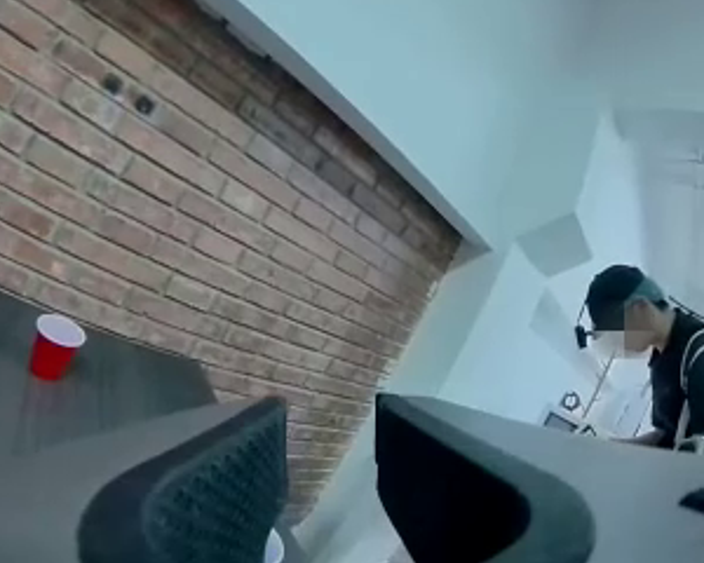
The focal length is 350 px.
Find the distance between the surface at (15,256) and the surface at (374,34). Answer in inches. Round it. Return JSON.
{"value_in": 35}

Report the depth value at the surface at (374,34). Answer in inches. Round it. Return JSON.
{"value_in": 27}

The surface at (303,104) is how far from the camera in inches? Round it. Return JSON.
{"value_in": 31}

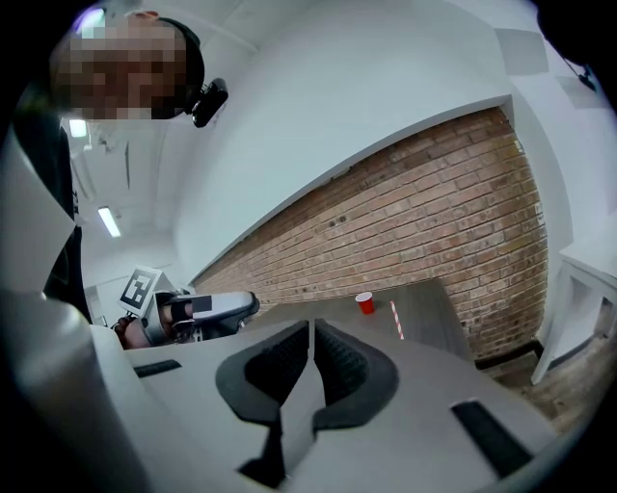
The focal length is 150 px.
Find the distance between the surface at (326,314) and the surface at (362,306). Answer in inches. Round it. Return JSON.
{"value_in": 10}

Report the depth value at the surface at (413,214). Answer in inches. Round it. Return JSON.
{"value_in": 25}

The surface at (258,172) is how far from the camera in inches? Round it. Return JSON.
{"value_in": 38}

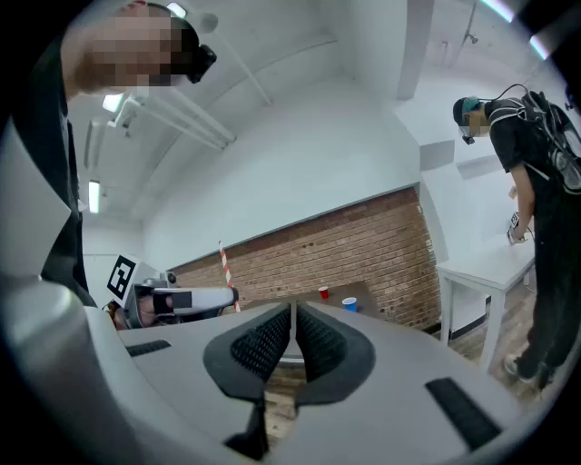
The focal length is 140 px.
Find the distance between the surface at (366,256) and the surface at (295,272). Answer in inches. Round it. Return JSON.
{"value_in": 28}

Report the depth value at the surface at (175,206). Answer in inches. Round it. Return JSON.
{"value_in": 88}

The surface at (295,272) is how far from the camera in inches? Round it. Return JSON.
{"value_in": 55}

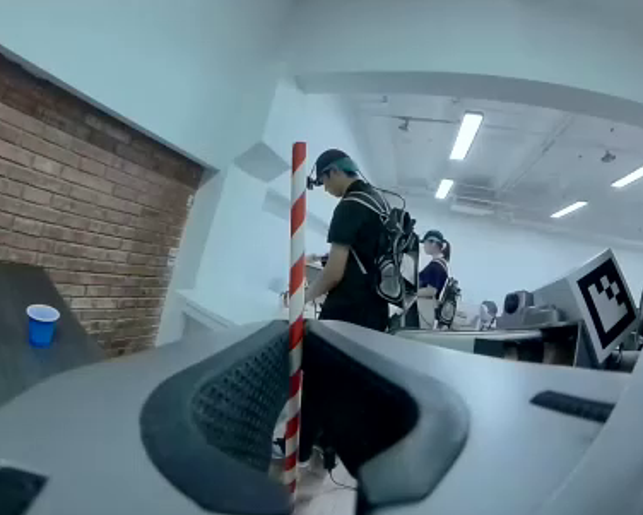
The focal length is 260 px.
Find the distance between the surface at (378,171) and the surface at (106,247). Answer in inches. Round it. Return JSON.
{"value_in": 200}

Report the depth value at the surface at (106,247). Answer in inches. Round it. Return JSON.
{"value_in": 39}

The surface at (378,171) is how far from the camera in inches? Round it. Return JSON.
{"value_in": 205}

